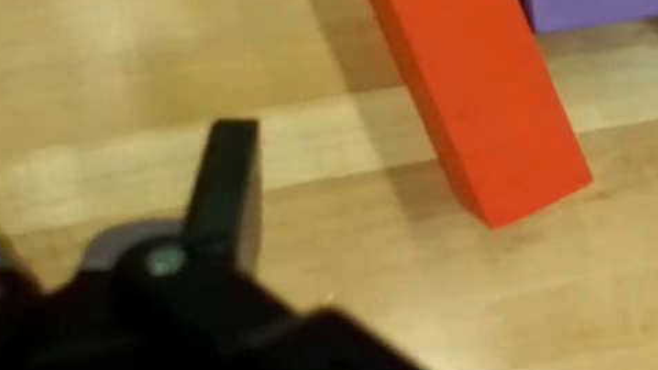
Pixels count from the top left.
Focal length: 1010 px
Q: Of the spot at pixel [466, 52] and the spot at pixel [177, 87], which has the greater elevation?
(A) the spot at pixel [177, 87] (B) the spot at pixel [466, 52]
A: B
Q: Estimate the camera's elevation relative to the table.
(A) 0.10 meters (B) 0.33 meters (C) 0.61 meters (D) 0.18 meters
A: B
